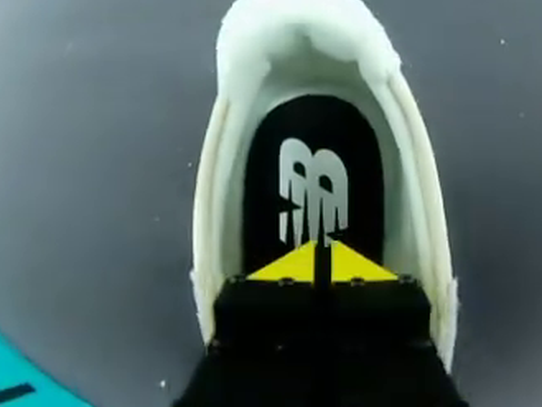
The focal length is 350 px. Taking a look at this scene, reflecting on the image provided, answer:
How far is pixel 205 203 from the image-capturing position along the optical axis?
112mm

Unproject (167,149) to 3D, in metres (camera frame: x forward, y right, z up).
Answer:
(0.210, -0.065, 0.032)

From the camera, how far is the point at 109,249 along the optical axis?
0.217 metres

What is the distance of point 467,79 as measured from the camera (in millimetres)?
167

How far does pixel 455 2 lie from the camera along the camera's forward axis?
0.556ft

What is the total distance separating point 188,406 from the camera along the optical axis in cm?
6.2

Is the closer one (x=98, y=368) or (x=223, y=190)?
(x=223, y=190)

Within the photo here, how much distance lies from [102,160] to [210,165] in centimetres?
14.9

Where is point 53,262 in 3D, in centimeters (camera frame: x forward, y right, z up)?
(23.1, -16.9, -5.6)

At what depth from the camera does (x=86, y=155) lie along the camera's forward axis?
8.95 inches

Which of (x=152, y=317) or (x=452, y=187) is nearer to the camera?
(x=452, y=187)

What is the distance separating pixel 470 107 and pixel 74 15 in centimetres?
33.1

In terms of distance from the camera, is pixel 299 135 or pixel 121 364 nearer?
pixel 299 135

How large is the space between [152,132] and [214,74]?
0.055m

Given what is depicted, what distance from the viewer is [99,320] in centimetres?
21.7

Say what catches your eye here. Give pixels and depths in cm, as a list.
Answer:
- black insole (312, 165): 12.4 cm

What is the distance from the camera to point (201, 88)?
0.207 metres
